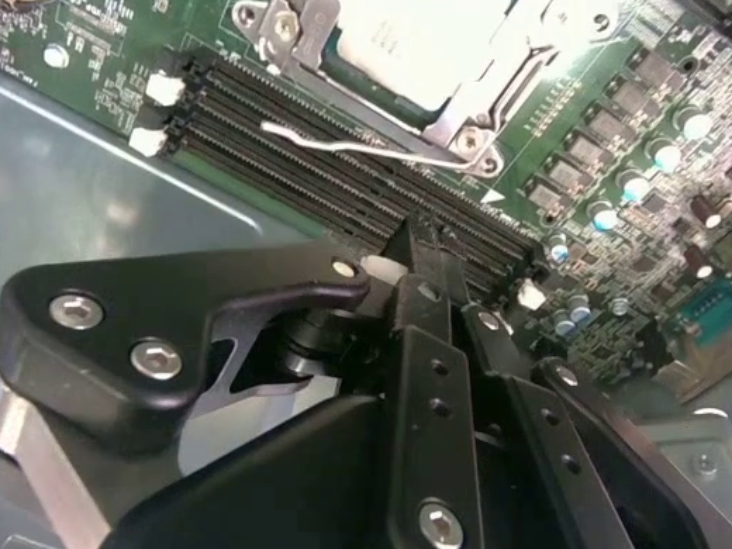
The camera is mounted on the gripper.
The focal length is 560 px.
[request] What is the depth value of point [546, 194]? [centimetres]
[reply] 19.4 centimetres.
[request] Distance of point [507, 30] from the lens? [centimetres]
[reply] 16.5 centimetres.
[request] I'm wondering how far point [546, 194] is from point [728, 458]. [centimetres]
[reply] 10.6 centimetres.
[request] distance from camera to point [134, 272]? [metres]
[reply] 0.082 metres.
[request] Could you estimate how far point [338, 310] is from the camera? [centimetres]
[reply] 10.7 centimetres.
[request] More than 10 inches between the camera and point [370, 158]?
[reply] No.
